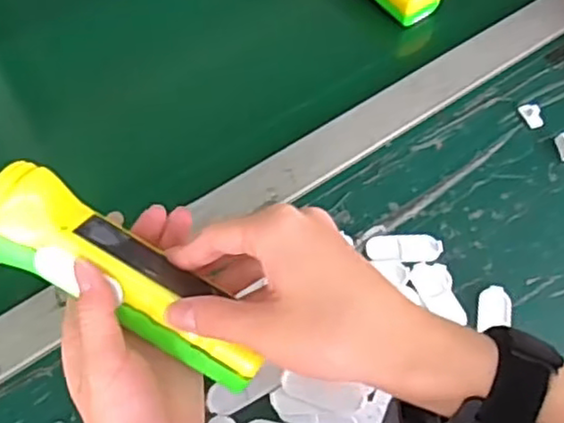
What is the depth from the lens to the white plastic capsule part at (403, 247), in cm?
45.1
